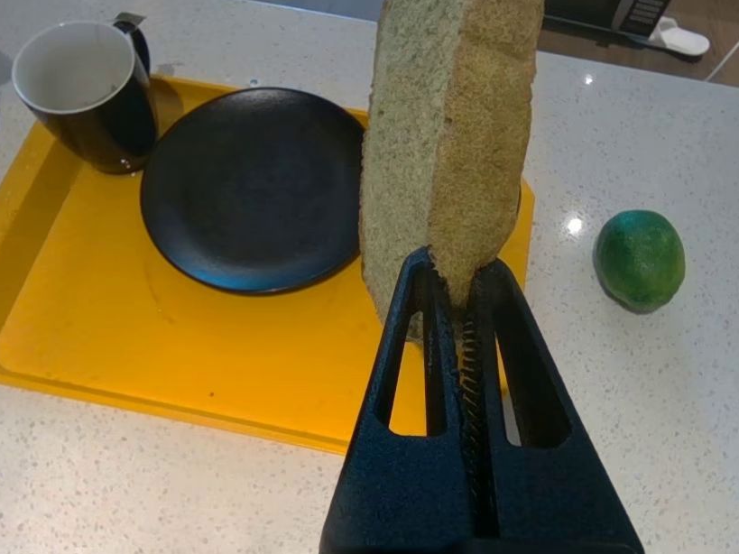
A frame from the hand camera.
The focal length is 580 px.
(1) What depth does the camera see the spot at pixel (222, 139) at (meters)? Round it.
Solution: 0.53m
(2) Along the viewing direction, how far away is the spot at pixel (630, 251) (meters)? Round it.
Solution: 0.44m
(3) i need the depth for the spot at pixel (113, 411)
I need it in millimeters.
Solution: 448mm
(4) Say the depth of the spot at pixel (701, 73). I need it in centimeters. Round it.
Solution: 176cm
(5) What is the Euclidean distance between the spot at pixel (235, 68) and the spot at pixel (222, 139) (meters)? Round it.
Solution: 0.09m
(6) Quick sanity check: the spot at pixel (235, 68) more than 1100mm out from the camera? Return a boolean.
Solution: false
